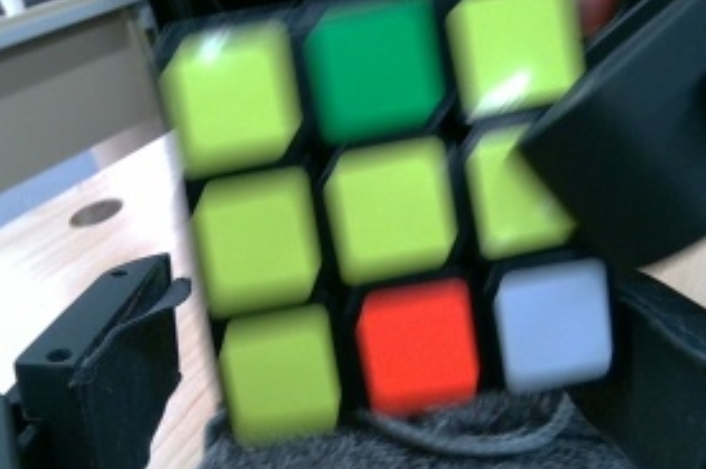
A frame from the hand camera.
the cube camera distance ... 0.065 meters
object width the cube ... 0.014 meters
